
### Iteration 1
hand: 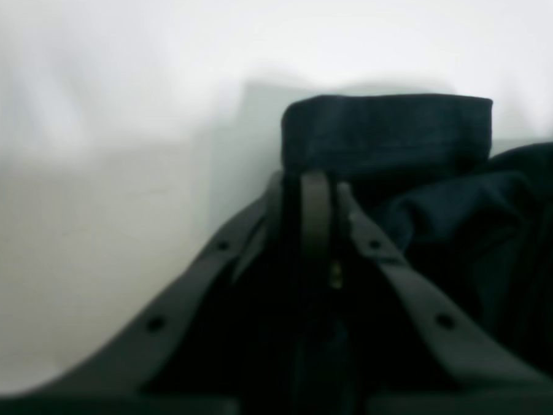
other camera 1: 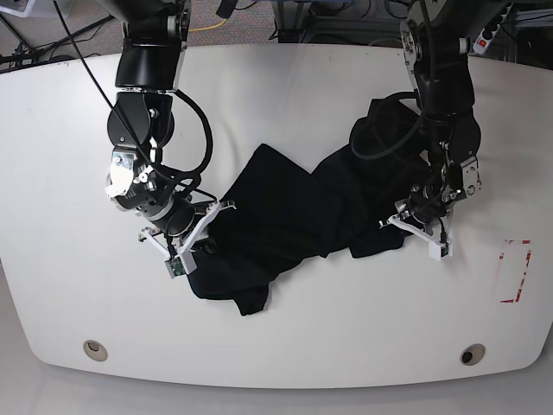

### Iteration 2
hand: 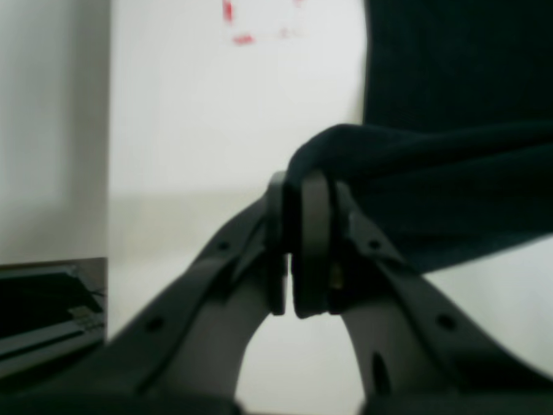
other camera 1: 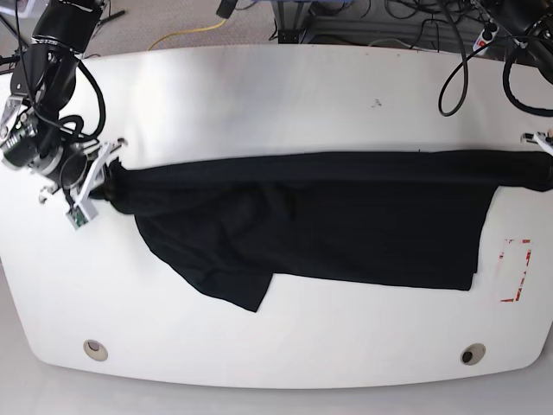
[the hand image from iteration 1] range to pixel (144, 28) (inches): 4.5
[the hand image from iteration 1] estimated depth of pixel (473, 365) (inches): 2.0
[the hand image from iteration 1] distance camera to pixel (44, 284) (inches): 4.0
